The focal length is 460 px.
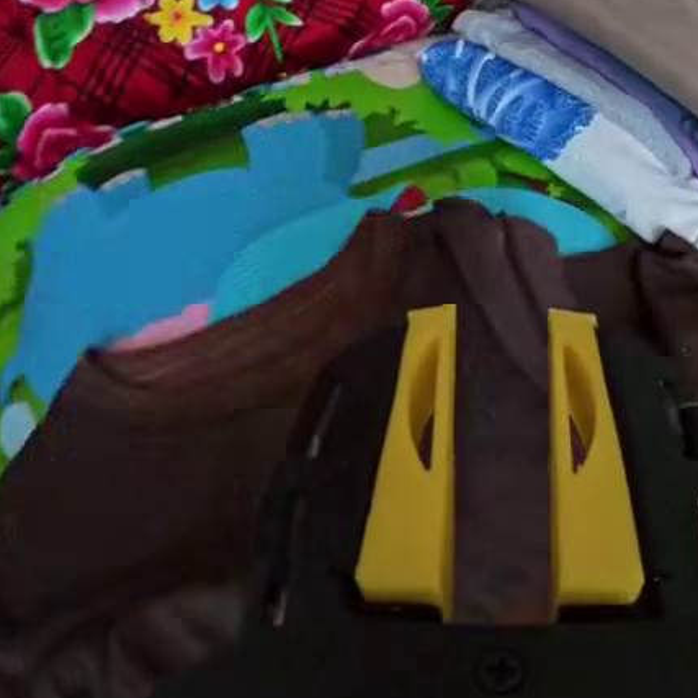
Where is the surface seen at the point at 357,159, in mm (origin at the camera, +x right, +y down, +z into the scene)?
(1, -201, 476)

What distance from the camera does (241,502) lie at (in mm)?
300

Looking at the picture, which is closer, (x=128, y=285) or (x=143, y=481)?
(x=143, y=481)

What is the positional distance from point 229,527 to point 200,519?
2.2cm

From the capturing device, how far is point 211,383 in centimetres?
34.3

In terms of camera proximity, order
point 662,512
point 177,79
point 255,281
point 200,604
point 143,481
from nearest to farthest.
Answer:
point 662,512
point 200,604
point 143,481
point 255,281
point 177,79

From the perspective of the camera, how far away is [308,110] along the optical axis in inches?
20.68

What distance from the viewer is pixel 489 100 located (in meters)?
0.440

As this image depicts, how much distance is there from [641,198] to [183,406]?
16.78 inches

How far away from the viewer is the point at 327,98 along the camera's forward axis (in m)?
0.538

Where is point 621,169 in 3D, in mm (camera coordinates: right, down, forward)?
(247, -171, 357)

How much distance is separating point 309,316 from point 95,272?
0.765 ft

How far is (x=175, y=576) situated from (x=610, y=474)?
0.295m

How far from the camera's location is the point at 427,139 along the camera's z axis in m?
0.486

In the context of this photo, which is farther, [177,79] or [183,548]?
[177,79]

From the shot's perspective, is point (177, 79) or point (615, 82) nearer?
point (615, 82)

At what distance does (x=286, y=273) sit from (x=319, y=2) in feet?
1.269

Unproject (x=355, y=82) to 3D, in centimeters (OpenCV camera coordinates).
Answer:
(-1.0, -34.4, 55.3)

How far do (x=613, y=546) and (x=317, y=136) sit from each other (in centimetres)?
52.2

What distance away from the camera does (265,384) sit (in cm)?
33.8

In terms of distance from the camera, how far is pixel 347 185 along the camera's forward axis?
45.5cm

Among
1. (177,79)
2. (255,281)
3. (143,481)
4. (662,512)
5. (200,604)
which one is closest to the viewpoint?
(662,512)

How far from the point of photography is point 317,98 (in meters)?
0.537
